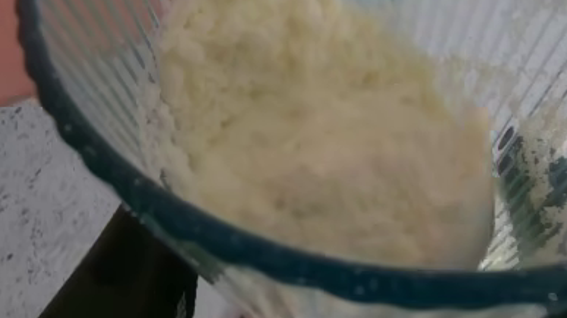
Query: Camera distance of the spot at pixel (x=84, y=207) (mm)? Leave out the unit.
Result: 257
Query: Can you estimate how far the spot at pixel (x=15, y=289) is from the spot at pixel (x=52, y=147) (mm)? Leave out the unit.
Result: 72
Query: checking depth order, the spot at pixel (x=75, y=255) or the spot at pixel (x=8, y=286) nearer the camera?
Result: spot at pixel (x=8, y=286)
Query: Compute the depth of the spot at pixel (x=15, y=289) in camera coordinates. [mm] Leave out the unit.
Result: 230
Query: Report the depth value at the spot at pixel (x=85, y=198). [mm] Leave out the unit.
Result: 254
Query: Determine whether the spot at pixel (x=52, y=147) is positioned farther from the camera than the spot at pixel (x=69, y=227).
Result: No
